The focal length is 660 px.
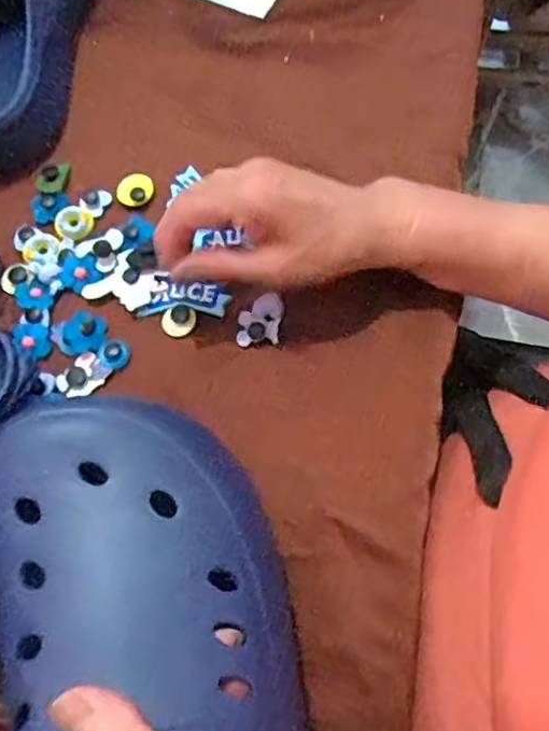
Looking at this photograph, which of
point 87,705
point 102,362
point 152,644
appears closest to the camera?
point 87,705

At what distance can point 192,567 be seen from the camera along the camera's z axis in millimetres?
302

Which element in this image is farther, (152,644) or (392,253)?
(392,253)

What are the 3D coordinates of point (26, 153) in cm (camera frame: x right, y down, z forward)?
(-18.0, -15.5, 48.5)

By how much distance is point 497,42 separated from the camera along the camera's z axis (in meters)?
1.005

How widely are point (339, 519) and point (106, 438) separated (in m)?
0.132

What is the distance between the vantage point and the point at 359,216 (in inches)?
13.35

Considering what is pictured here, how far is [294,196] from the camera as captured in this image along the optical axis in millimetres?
330

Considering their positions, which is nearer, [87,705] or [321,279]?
[87,705]

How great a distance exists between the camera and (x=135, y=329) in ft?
1.388

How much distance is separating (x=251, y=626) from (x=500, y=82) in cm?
105.7

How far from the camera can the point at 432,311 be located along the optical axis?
393 millimetres

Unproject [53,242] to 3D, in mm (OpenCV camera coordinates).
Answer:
(-145, -83, 448)

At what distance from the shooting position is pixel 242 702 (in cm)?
27.8

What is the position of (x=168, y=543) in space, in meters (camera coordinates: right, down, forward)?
(-0.044, 0.073, 0.305)

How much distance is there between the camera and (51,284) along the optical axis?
43.8 cm

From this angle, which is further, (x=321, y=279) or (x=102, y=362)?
(x=102, y=362)

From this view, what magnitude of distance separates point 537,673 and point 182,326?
26.2 centimetres

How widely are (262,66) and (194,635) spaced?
387 mm

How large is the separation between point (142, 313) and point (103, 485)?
142 millimetres

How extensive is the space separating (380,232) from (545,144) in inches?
37.10

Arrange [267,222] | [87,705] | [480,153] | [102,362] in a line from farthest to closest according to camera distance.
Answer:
[480,153]
[102,362]
[267,222]
[87,705]

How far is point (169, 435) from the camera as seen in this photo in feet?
1.072
